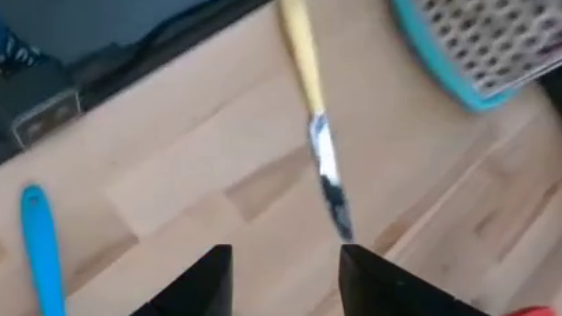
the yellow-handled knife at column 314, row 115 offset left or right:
Right 4.0 cm
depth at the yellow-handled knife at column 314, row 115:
36.6 cm
